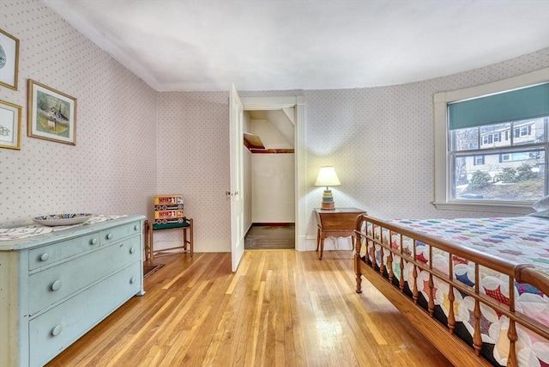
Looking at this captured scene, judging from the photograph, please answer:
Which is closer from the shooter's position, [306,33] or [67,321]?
[67,321]

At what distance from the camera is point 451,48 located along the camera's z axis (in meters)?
2.41

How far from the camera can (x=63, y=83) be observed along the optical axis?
1.85 meters

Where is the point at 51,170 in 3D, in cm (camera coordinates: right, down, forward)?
(-171, -10, 174)

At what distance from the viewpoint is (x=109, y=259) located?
167cm

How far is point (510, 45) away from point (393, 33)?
55.5 inches

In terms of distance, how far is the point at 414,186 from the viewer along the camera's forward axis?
317 cm

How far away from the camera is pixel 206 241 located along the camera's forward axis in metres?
3.32

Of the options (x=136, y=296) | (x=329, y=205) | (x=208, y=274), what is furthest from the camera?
(x=329, y=205)

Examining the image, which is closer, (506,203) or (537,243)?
(537,243)

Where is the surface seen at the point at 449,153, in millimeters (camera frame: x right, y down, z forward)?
(2321, -397, 3004)

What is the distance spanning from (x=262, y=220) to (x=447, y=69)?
4.35 meters

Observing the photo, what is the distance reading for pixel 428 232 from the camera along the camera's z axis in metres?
1.49

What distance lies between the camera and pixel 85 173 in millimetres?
2047

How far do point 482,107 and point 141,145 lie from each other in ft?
14.0

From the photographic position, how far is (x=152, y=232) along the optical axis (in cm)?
285

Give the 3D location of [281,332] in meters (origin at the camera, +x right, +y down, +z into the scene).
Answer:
(0.05, 0.99, 1.52)

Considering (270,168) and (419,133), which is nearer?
(419,133)

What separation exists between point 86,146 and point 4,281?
1320 millimetres

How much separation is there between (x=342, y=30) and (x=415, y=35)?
74 centimetres

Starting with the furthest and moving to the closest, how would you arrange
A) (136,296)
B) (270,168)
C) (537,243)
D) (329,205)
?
(270,168) → (329,205) → (136,296) → (537,243)

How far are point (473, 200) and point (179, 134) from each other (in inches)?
157

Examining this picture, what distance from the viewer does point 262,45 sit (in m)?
2.30
